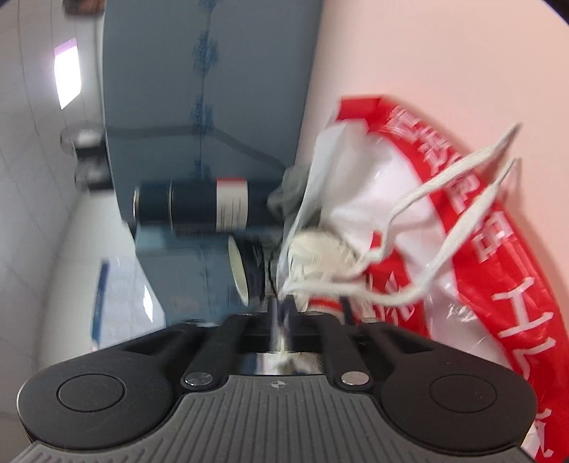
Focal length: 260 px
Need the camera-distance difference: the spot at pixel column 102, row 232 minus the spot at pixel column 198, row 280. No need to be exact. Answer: 80 in
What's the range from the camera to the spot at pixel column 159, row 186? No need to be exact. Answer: 12 in
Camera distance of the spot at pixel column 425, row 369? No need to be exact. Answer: 2 in
